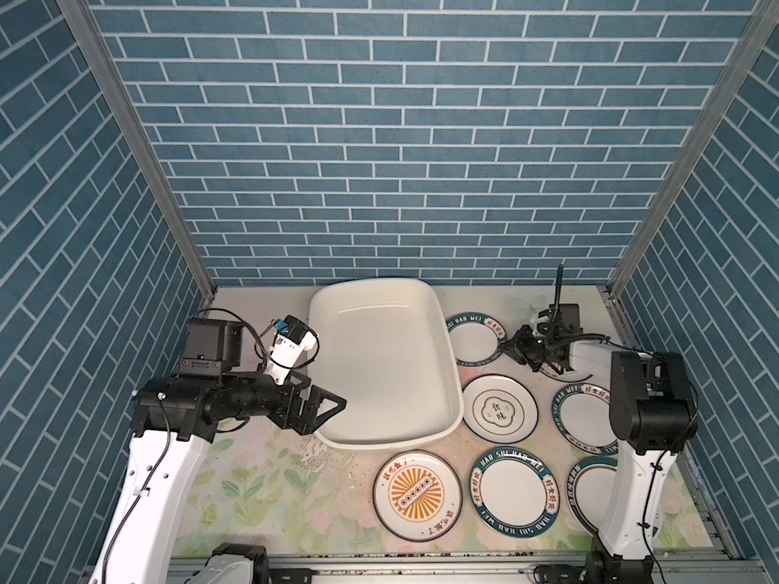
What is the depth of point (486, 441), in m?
0.929
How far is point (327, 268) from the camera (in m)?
1.221
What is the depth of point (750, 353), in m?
0.797
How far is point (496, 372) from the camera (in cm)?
105.7
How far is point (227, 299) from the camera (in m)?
1.226
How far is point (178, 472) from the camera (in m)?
0.424
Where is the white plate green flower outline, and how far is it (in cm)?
(497, 407), 98.8 cm
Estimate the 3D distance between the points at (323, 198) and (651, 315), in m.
0.896
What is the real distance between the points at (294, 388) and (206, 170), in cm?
68.2
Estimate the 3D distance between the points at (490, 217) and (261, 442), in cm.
77.0
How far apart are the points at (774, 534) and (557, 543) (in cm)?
36.9
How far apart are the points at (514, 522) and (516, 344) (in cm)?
36.7
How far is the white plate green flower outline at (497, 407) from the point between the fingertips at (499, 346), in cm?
16.3
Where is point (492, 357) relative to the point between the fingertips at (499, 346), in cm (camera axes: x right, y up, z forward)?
-2.4, -2.6, -2.2
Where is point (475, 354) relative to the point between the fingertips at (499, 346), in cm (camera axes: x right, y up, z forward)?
-5.9, -2.0, 1.1
